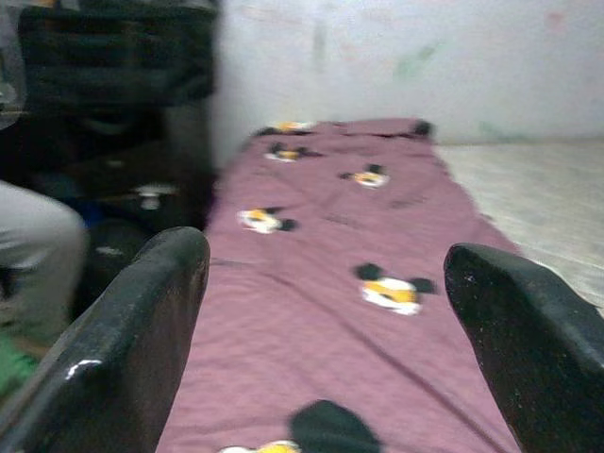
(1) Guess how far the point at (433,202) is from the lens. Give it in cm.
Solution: 89.7 cm
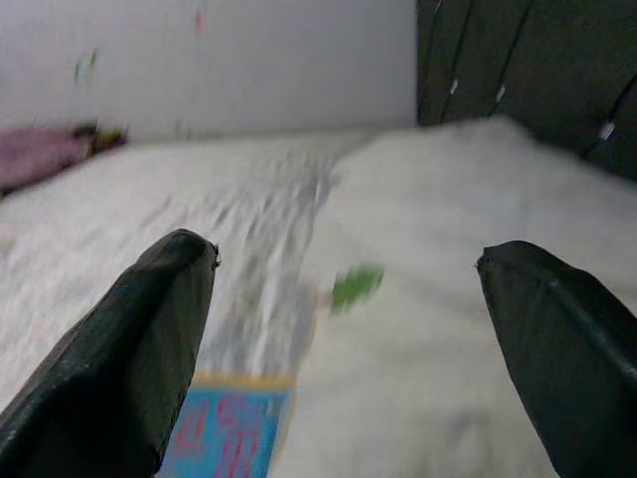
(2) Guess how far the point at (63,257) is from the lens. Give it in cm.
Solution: 66.2 cm
